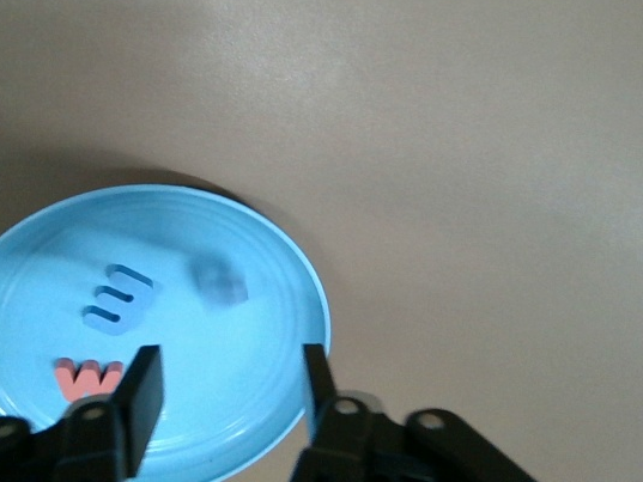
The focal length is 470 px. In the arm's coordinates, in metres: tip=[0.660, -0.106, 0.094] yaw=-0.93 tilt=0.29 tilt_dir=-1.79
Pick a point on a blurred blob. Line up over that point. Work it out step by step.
Blurred blob: at (220, 280)
Spot straight below the gripper: (208, 255)
Gap right in the image ≈ 0.007 m
Gap up in the image ≈ -0.016 m
Image right, in the arm's axes = (cos(yaw), sin(yaw)) = (cos(-0.93), sin(-0.93)) = (0.598, -0.802)
Image up, in the arm's axes = (-sin(yaw), cos(yaw)) = (0.802, 0.598)
Move = gap right · image right + gap up · image up = 0.007 · (0.598, -0.802) + (-0.016) · (0.802, 0.598) = (-0.009, -0.015) m
Goal = tip + move = (0.660, -0.106) + (-0.009, -0.015) = (0.651, -0.121) m
Distance to move = √((-0.009)² + (-0.015)²) = 0.017 m
Lined up before the move (within 0.02 m)? 0.017 < 0.02, so yes
